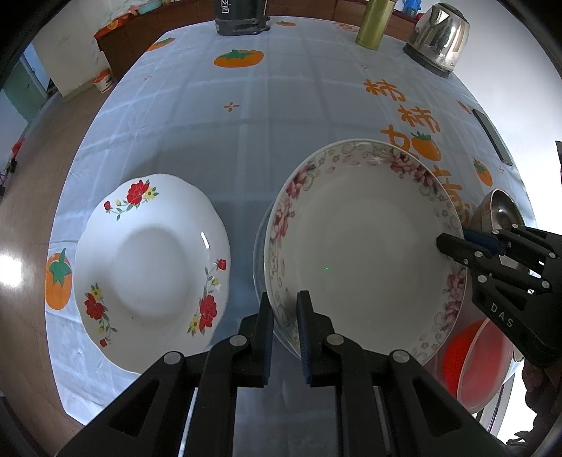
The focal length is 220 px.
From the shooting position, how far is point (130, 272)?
173 millimetres

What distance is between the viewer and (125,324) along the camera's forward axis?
0.154 metres

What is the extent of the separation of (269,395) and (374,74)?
49.7cm

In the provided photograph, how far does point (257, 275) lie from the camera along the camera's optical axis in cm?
18.2

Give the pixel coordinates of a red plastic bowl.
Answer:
[471,362]

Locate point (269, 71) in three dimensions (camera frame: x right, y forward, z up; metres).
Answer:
(-0.021, 0.263, 0.269)

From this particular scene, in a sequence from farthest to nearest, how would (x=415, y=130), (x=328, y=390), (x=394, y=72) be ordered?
1. (x=394, y=72)
2. (x=415, y=130)
3. (x=328, y=390)

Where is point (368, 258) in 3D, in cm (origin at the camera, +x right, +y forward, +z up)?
(6.5, 15.4, -1.2)

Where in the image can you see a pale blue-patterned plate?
(259, 253)

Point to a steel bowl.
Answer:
(498, 210)

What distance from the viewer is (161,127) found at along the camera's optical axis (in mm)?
223

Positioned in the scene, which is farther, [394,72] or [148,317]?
[394,72]

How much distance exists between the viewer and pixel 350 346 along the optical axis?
71 mm

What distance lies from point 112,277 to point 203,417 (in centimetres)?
19.9

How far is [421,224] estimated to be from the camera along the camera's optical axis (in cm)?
16.0

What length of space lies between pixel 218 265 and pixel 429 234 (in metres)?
0.179

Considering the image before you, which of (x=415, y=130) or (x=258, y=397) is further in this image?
(x=415, y=130)

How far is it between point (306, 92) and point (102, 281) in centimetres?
34.2

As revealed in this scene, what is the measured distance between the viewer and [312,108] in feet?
0.788

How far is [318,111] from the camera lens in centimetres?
23.9
